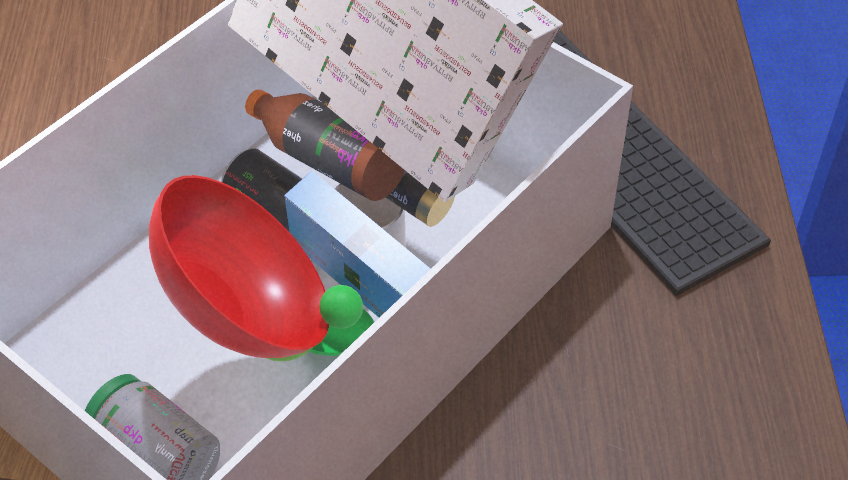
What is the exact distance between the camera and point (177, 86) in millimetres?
1388

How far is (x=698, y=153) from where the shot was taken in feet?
5.066

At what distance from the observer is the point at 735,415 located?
1323 millimetres

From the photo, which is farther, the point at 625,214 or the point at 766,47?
the point at 766,47

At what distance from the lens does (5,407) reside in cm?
124.6

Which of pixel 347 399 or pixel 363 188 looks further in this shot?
pixel 363 188

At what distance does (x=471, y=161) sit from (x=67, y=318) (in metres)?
0.474

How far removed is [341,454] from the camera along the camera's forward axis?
3.949ft

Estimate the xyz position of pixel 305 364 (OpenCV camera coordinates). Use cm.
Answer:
(-12.2, 12.8, 136.2)

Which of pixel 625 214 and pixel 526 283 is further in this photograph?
pixel 625 214

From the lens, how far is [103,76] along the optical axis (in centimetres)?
163.2

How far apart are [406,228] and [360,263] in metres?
0.221

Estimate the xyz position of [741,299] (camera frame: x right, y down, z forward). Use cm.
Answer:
(33.8, 6.3, 141.3)

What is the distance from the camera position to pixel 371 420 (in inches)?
47.95

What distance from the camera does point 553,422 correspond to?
1320mm

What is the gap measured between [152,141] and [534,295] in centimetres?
43.5

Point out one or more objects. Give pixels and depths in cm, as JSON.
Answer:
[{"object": "bowl", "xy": [234, 270], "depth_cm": 126.0}, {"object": "box", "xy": [410, 71], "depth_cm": 123.8}]

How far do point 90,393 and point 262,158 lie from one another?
1.030 feet
